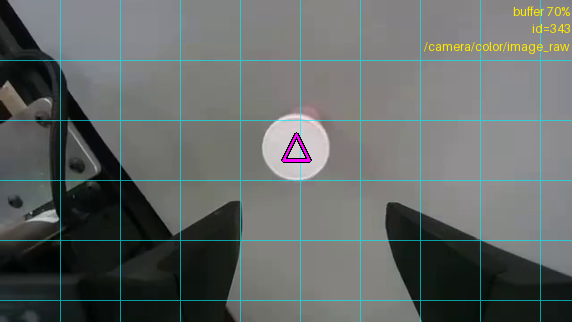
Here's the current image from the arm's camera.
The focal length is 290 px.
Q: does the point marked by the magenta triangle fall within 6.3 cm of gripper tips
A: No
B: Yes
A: B: Yes
